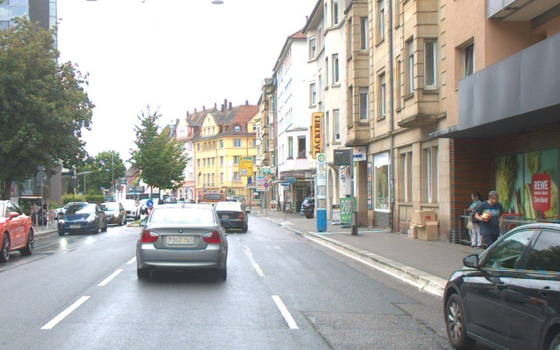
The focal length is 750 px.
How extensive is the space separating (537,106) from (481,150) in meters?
8.21

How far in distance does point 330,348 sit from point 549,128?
540 inches

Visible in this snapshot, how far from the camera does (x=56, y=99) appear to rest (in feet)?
149

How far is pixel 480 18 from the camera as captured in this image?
2139 cm

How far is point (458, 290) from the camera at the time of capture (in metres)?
8.86

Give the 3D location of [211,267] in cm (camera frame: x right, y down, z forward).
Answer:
(-122, 157, 1331)

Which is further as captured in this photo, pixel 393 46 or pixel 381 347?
pixel 393 46

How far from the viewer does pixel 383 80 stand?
34.7 meters

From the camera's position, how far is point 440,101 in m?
25.5

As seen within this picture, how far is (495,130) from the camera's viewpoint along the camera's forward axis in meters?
22.1

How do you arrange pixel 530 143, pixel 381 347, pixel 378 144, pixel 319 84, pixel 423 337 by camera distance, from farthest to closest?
pixel 319 84, pixel 378 144, pixel 530 143, pixel 423 337, pixel 381 347

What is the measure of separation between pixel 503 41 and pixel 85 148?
3833cm

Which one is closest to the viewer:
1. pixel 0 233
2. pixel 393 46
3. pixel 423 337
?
pixel 423 337

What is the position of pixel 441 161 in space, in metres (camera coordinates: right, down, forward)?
(5.34, -0.41, 25.52)

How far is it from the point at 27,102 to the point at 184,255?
32.3 meters

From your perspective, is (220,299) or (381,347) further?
(220,299)

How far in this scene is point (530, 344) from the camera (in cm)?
681

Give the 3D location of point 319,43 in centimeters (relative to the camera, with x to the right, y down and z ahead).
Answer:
(282, -899, 5427)

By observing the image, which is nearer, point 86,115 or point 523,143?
point 523,143

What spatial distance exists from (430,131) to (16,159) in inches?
1067

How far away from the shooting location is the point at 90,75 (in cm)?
5273

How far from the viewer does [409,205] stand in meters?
30.0

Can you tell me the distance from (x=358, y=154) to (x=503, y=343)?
30600 millimetres
